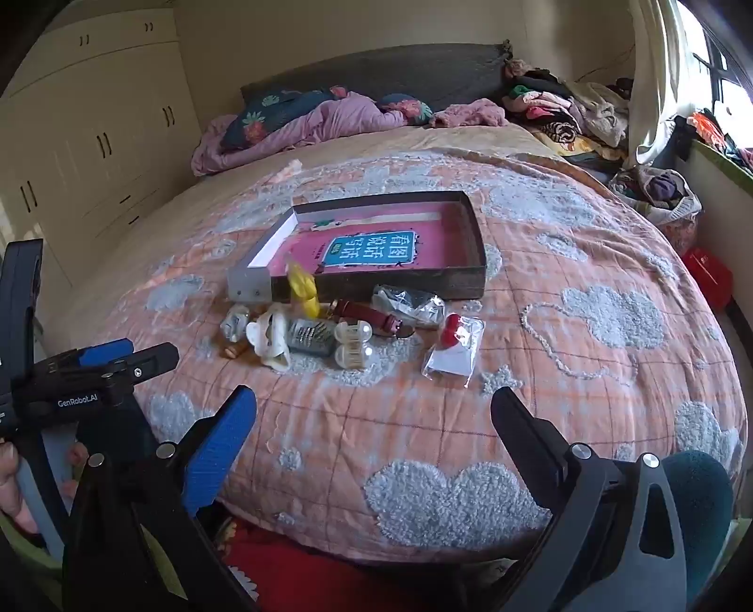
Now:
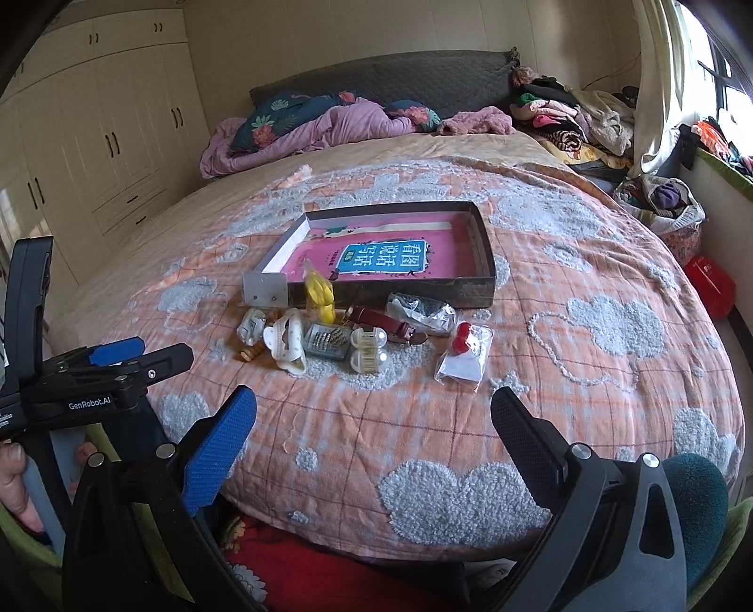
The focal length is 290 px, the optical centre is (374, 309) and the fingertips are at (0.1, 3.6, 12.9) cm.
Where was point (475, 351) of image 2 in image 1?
[465, 344]
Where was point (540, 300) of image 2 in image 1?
[534, 290]
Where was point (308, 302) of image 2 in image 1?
[292, 297]
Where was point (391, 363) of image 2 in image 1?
[377, 358]
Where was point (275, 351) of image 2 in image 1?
[258, 347]
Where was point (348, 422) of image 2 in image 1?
[332, 421]
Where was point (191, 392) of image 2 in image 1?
[177, 392]
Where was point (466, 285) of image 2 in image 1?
[455, 275]
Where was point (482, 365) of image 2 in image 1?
[473, 359]
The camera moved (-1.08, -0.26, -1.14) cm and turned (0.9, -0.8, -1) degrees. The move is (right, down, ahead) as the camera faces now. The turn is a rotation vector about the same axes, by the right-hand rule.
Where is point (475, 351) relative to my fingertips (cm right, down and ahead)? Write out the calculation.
Same point in image 1: (465, 344)
Lens distortion: small
Without the rotation = (465, 344) rotated by (-0.9, 0.8, 1) degrees = (469, 350)
Shift in x = 469 - 475 = -6 px, too small to triangulate
Estimated depth ≈ 25.5 cm
Right of the camera ≈ 9.3 cm
Down from the camera ≈ 3.9 cm
Offset = (right, down, depth) - fingertips = (9.3, 3.9, 25.5) - (0.1, 3.6, 12.9) = (9.2, 0.3, 12.6) cm
Between the fingers? no
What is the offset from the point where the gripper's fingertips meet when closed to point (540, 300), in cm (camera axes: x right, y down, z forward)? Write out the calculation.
Same point in image 1: (534, 290)
Lens distortion: too large to triangulate
Estimated depth ≈ 28.9 cm
Right of the camera ≈ 18.8 cm
Down from the camera ≈ -1.0 cm
Offset = (right, down, depth) - fingertips = (18.8, -1.0, 28.9) - (0.1, 3.6, 12.9) = (18.7, -4.6, 16.0) cm
Between the fingers? no
